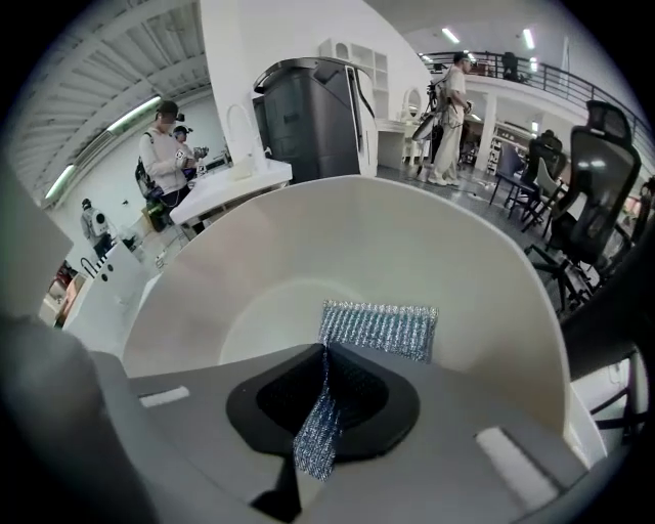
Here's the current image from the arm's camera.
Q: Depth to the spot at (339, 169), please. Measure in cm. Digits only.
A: 88.3
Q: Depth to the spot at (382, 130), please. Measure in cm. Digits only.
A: 159.6
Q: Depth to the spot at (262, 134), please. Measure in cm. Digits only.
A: 89.1
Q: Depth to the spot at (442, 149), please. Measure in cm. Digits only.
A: 134.2
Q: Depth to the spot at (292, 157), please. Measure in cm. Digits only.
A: 84.9
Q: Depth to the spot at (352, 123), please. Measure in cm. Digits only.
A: 73.9
